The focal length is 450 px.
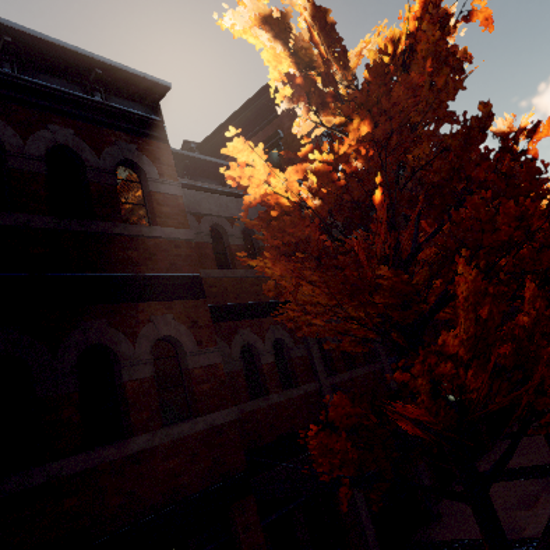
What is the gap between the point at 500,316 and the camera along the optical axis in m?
5.90

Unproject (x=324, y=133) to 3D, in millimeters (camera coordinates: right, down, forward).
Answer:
(1942, -5533, 17049)

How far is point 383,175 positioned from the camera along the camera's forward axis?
19.9 feet

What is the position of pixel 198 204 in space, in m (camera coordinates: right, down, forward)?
(-1.67, -1.58, 9.87)

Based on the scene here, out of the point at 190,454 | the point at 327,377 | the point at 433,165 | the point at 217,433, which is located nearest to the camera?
the point at 190,454

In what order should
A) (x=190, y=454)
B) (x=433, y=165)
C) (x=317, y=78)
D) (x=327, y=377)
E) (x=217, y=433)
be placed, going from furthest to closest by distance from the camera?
(x=327, y=377) → (x=317, y=78) → (x=433, y=165) → (x=217, y=433) → (x=190, y=454)

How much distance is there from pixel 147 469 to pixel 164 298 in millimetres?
2219

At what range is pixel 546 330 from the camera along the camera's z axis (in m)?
12.2

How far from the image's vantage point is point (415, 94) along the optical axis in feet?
15.6

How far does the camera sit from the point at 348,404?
7.75 meters

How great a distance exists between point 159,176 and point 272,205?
6.54ft

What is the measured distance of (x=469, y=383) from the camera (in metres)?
5.99

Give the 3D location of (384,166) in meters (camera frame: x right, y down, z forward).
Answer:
(1.39, -1.38, 5.54)

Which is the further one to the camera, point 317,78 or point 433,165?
point 317,78

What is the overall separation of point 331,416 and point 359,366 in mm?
4472

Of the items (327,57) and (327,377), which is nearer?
(327,57)

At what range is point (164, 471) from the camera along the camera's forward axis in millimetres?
5547

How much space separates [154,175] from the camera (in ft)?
23.5

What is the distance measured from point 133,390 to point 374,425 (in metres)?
3.87

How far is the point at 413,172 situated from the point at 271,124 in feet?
37.7

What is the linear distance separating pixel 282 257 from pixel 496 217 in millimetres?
3023

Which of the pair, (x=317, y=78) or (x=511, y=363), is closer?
(x=511, y=363)

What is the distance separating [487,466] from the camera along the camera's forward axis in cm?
1503
